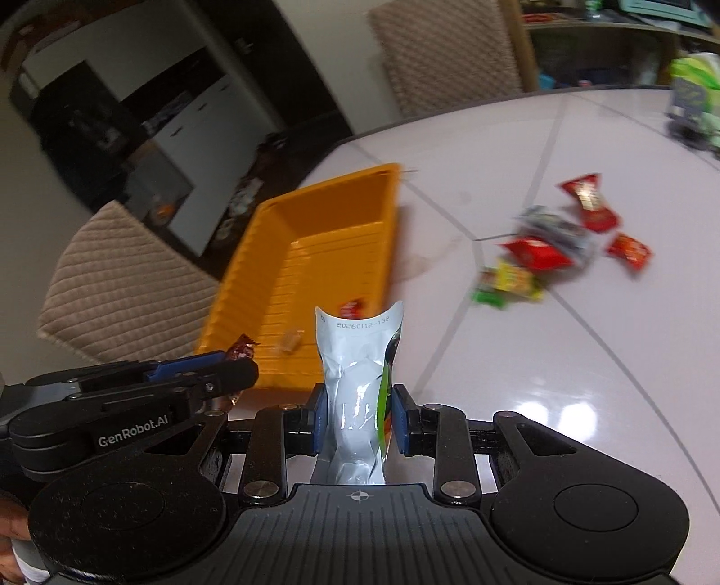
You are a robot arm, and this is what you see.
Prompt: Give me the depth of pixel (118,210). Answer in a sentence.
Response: As far as I can tell, pixel (118,210) is 29.2 in from the camera.

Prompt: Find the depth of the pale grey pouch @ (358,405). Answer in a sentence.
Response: The distance between the lens and the pale grey pouch @ (358,405) is 5.1 in.

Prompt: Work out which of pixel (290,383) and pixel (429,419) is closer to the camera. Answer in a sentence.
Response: Comparing how far pixel (290,383) and pixel (429,419) are from the camera, the nearer is pixel (429,419).

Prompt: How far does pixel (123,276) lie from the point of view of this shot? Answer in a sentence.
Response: The camera depth at pixel (123,276) is 30.1 in.

